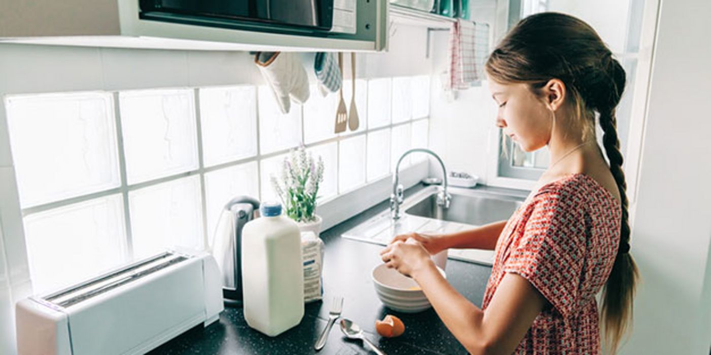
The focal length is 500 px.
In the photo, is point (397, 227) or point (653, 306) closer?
point (653, 306)

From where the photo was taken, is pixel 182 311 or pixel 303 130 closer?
pixel 182 311

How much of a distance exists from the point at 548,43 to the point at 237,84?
2.86 feet

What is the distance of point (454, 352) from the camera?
3.51ft

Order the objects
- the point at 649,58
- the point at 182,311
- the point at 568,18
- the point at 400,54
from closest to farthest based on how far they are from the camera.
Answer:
the point at 568,18 → the point at 182,311 → the point at 649,58 → the point at 400,54

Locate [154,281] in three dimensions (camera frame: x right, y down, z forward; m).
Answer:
(-0.40, 0.21, 1.01)

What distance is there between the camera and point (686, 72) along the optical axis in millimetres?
1492

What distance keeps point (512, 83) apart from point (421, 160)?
185 centimetres

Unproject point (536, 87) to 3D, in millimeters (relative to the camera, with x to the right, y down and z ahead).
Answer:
(300, -148, 833)

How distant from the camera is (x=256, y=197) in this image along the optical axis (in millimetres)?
1562

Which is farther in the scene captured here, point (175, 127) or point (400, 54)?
point (400, 54)

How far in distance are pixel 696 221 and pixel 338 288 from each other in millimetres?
1120

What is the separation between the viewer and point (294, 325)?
1160mm

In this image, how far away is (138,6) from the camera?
0.56 m

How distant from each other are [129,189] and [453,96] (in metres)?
1.85

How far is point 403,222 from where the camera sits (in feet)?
6.77

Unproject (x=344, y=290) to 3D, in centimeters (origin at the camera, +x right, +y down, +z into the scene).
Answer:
(-3, 31, 138)

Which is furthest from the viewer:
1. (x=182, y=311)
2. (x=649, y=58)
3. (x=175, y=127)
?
(x=649, y=58)

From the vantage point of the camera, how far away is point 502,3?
2.45 m

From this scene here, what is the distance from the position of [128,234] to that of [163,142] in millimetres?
242

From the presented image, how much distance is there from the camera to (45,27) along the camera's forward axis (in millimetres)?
572

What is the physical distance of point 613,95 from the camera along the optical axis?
89cm

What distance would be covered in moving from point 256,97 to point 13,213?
2.37 ft
